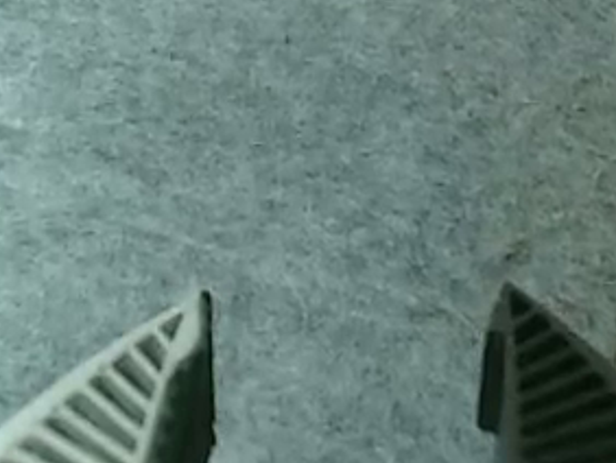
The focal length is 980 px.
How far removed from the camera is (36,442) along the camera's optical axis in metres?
0.102

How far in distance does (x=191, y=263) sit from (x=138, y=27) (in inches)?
3.84

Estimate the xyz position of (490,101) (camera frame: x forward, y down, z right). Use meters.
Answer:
(0.336, -0.045, 0.063)

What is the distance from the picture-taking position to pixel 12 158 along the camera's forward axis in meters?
0.286

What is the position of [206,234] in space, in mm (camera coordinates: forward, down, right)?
(281, 1, -29)

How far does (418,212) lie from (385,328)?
44 millimetres

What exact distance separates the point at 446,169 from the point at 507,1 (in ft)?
0.317

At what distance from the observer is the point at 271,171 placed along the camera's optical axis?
300mm

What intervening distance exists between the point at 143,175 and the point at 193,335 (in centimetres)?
17.2

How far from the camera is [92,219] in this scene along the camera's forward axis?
0.912ft

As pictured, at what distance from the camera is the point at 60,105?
0.302m

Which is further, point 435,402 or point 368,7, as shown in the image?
point 368,7

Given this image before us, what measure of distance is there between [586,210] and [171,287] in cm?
13.5

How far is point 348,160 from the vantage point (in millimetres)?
308

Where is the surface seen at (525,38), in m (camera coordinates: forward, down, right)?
(0.361, -0.072, 0.081)

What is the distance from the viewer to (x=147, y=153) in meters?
0.296

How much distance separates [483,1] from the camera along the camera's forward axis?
371 mm

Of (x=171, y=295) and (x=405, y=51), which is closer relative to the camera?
(x=171, y=295)

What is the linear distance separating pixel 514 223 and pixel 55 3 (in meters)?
0.168

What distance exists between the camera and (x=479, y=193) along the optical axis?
1.015 ft

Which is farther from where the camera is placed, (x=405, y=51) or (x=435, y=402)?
(x=405, y=51)
